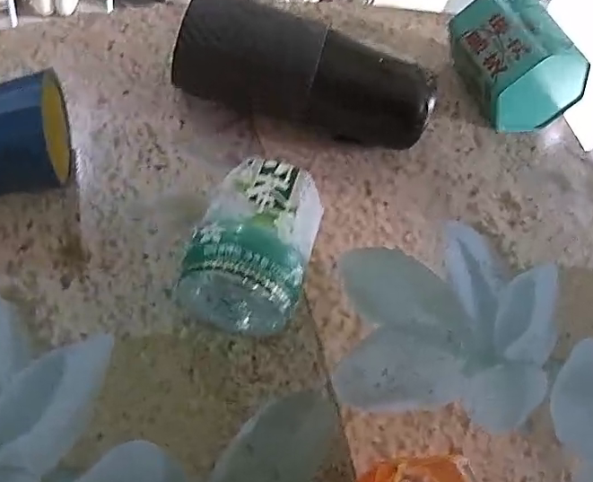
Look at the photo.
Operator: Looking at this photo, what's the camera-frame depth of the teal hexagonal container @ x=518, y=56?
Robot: 39.3 cm
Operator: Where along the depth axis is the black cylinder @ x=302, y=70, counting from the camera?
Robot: 34.5 cm
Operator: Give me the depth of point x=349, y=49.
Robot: 35.3 cm
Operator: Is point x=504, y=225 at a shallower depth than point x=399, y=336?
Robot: No
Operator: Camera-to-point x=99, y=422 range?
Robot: 26.4 cm
